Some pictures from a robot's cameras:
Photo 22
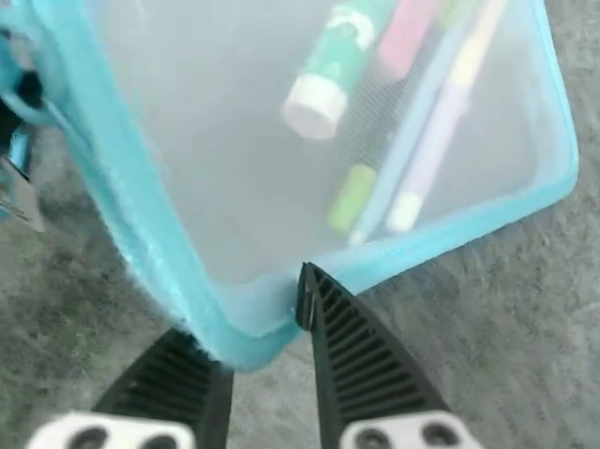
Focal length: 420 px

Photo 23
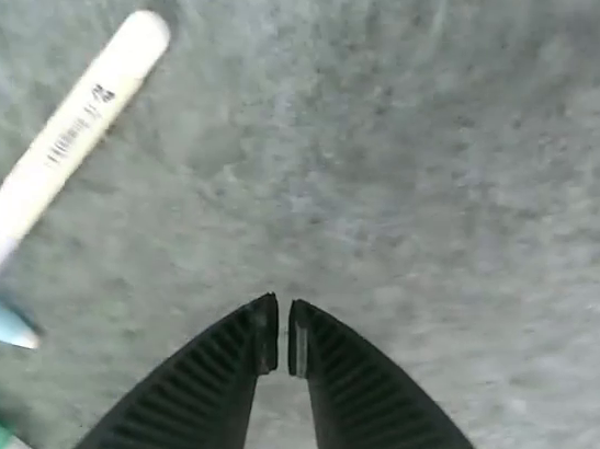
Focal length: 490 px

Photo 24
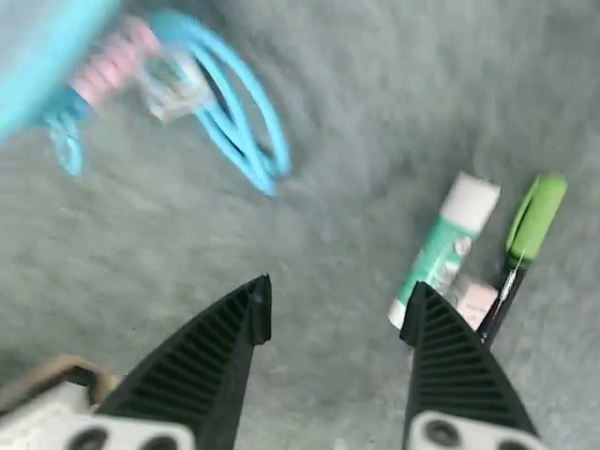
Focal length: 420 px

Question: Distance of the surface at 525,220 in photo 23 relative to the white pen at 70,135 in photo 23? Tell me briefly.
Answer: Close to 13.9 cm.

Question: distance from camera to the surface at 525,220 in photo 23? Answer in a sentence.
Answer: The surface at 525,220 in photo 23 sits about 15.3 cm away.

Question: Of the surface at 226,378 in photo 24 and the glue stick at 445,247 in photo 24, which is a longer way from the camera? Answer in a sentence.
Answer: The glue stick at 445,247 in photo 24 is the more distant one.

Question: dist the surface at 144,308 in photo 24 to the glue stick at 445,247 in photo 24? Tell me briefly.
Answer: Just about 15.5 cm.

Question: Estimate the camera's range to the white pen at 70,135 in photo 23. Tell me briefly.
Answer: Roughly 14.8 cm from the viewpoint.

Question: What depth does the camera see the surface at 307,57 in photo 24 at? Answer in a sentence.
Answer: I'd estimate 19.0 cm.

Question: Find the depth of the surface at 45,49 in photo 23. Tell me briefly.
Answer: Estimated at 14.3 cm.

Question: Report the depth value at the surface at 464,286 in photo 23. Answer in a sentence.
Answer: The surface at 464,286 in photo 23 sits about 16.2 cm away.

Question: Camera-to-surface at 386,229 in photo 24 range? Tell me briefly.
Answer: Roughly 21.4 cm from the viewpoint.

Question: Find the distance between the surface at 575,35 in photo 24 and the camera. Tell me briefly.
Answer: 19.4 cm from the camera.

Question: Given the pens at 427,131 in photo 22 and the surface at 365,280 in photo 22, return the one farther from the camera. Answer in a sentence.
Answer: The pens at 427,131 in photo 22 is further.

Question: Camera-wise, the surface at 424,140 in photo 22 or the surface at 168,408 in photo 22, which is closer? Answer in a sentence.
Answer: That would be the surface at 168,408 in photo 22.

